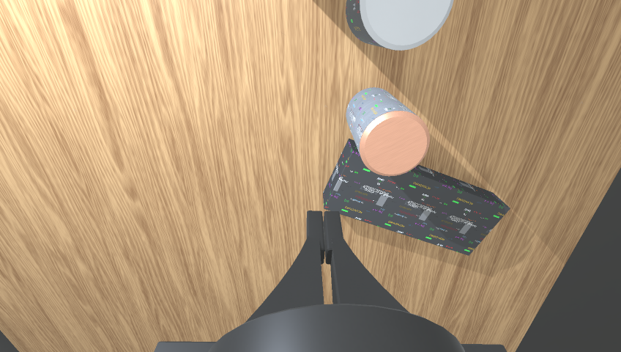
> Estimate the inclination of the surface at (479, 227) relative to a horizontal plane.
around 0 deg
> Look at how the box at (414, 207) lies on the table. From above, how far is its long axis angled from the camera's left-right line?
around 21 deg
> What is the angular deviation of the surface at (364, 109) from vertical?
around 0 deg
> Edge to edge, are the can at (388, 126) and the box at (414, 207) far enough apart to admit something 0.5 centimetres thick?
yes
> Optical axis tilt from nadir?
around 28 deg
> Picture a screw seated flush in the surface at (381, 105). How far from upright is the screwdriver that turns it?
around 90 deg
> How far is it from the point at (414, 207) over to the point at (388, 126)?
around 17.8 centimetres
